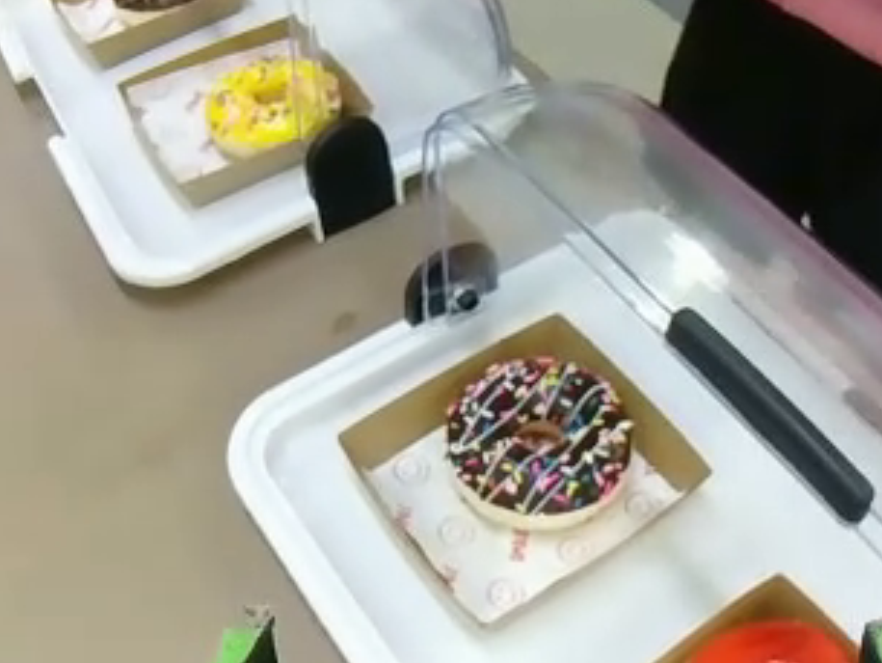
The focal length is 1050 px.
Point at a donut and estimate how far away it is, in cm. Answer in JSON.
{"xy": [536, 432], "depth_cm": 52.3}
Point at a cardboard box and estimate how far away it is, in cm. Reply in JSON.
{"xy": [146, 33], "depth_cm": 74.7}
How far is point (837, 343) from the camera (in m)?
0.370
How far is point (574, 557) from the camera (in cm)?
51.0
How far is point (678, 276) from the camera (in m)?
0.381
